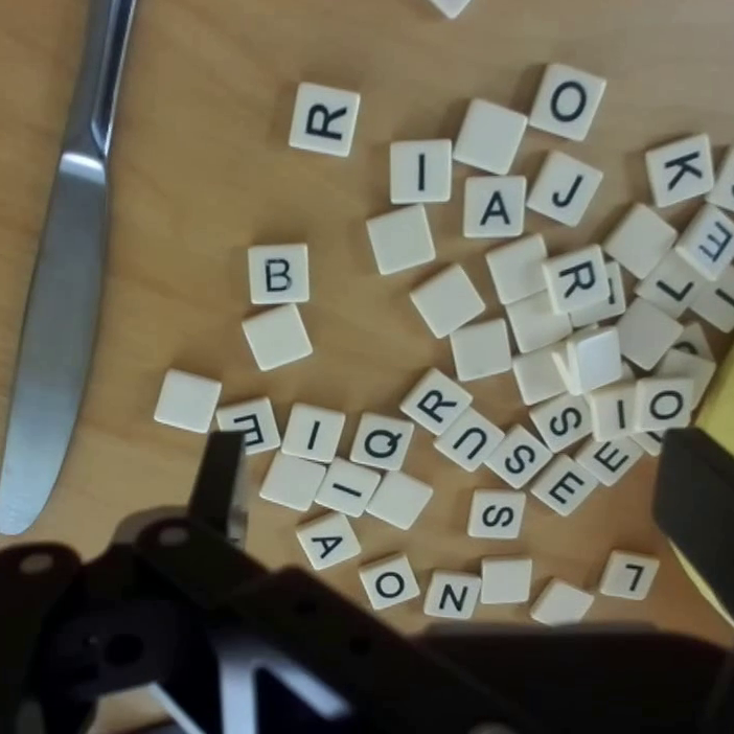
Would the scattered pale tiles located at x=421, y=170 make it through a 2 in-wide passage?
yes
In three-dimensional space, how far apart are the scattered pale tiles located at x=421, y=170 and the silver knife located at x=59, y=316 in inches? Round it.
5 in
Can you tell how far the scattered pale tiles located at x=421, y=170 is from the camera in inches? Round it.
9 in
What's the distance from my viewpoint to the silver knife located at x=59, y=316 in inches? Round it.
10 in
